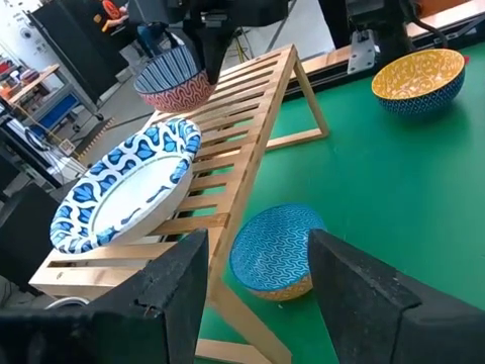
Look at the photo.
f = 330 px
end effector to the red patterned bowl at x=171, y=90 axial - 30.6 centimetres.
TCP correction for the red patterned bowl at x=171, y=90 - Left 8.1 centimetres, up 2.8 centimetres.
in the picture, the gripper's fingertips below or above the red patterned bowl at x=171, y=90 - Below.
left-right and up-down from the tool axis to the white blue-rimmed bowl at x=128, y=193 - Left 12.9 centimetres, down 8.5 centimetres.
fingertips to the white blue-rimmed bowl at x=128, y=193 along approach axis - 25.8 centimetres.
